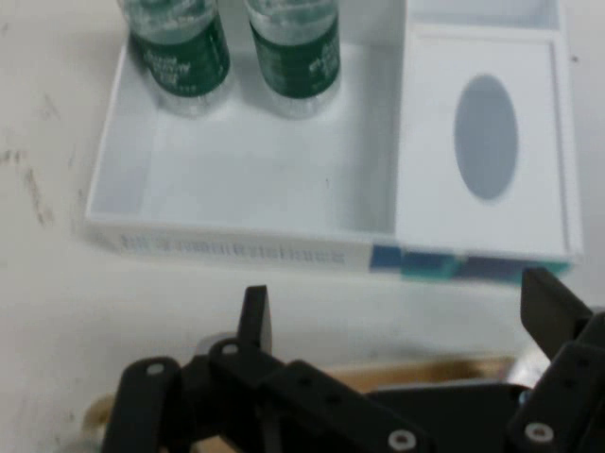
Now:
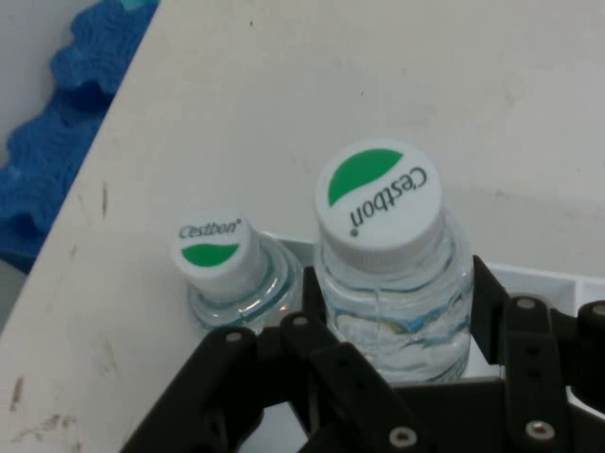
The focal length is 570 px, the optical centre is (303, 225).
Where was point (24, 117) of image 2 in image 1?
out of view
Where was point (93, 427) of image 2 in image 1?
[43, 161]
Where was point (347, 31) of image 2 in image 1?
out of view
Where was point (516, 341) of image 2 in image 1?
on the gripper
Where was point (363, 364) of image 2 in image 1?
on the gripper
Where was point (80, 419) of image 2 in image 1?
[31, 156]
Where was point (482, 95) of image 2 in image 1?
out of view
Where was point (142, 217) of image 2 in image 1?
out of view
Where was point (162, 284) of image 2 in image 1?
[89, 50]
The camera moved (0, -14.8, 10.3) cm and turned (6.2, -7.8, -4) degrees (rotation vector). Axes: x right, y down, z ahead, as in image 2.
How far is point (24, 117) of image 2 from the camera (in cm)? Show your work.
In image 1: out of view, so can't triangulate
Estimated depth ≈ 58.0 cm
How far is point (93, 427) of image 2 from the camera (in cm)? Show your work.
In image 1: (43, 161)
Lens distortion: small
With the camera's turn undone = (43, 161) rotated by (-6.2, 7.8, 4) degrees = (136, 210)
Parallax in y = 210 - 427 = -217 px
Pixels from centre = 210 - 225 = -15 px
Depth = (focal length × move down - pixels from centre × move ahead) / parallax = (570 × (-14.8) - (-15) × 10.3) / (-217) = (-8436 - (-154.5)) / (-217) = -8281.5 / (-217) = 38.2 cm
